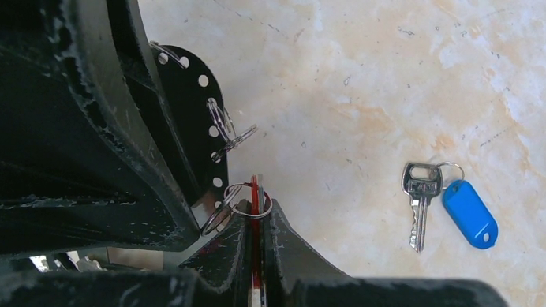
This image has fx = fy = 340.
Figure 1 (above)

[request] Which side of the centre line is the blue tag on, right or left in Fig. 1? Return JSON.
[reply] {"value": "right"}
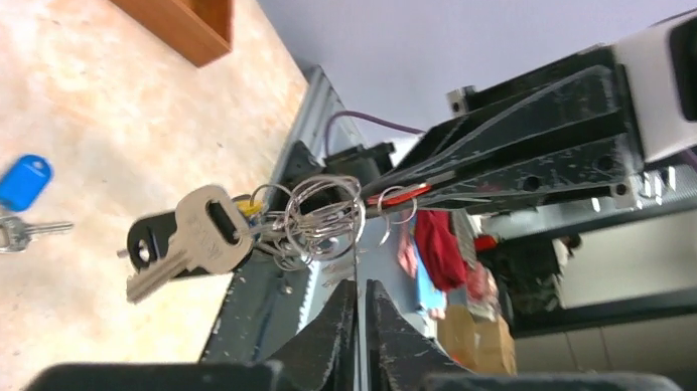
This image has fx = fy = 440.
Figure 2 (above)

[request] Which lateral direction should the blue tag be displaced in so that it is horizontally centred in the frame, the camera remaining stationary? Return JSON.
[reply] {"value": "right"}
